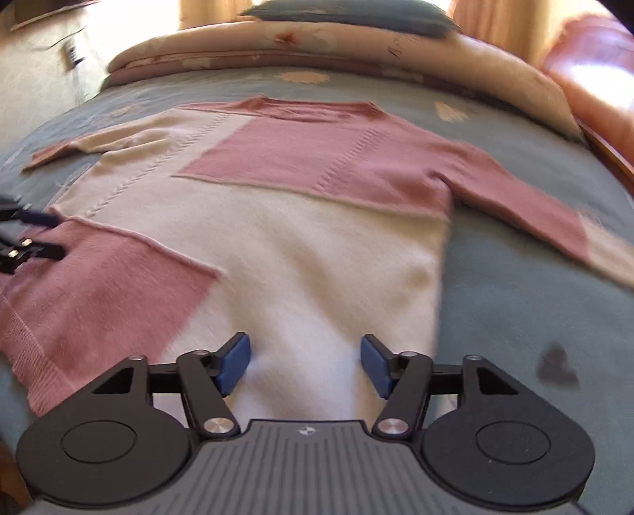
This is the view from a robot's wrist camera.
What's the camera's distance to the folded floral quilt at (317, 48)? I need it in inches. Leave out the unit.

27.0

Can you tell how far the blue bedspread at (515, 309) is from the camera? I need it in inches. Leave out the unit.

6.8

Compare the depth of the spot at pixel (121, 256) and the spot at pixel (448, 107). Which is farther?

spot at pixel (448, 107)

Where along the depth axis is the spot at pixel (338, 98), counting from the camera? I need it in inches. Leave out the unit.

19.5

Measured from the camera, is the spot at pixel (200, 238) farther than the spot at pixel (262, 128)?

Nope.

